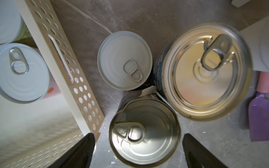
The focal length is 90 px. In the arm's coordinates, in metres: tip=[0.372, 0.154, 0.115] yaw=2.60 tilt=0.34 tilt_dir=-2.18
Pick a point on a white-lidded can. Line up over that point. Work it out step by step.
White-lidded can: at (125, 61)
Where the gripper would land: (136, 137)
Gap right in the image: about -0.015 m
Gap up in the image: about 0.076 m
Image right, in the arm's axes = (cos(yaw), sin(yaw)) = (cos(2.60), sin(2.60)) = (-0.857, 0.516)
Image up, in the arm's axes = (-sin(yaw), cos(yaw)) = (-0.516, -0.857)
Move = gap right * image right + gap up * image up = -0.015 * (-0.857, 0.516) + 0.076 * (-0.516, -0.857) = (-0.026, -0.073) m
New position = tip + move = (0.372, 0.154) + (-0.026, -0.073) = (0.346, 0.081) m
Length of the move = sqrt((-0.026)^2 + (-0.073)^2) = 0.077 m
Lined up before the move (within 0.02 m)? 0.077 >= 0.02, so no
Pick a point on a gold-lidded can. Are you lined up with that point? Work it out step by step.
Gold-lidded can: at (206, 69)
Where the gripper would land: (136, 137)
Gap right in the image: about 0.066 m
Gap up in the image: about 0.064 m
Image right, in the arm's axes = (cos(yaw), sin(yaw)) = (cos(2.60), sin(2.60)) = (-0.857, 0.516)
Image up, in the arm's axes = (-sin(yaw), cos(yaw)) = (-0.516, -0.857)
Move = gap right * image right + gap up * image up = 0.066 * (-0.857, 0.516) + 0.064 * (-0.516, -0.857) = (-0.090, -0.021) m
New position = tip + move = (0.372, 0.154) + (-0.090, -0.021) = (0.282, 0.133) m
Length of the move = sqrt((-0.090)^2 + (-0.021)^2) = 0.092 m
Lined up (within 0.02 m)? 0.092 >= 0.02, so no
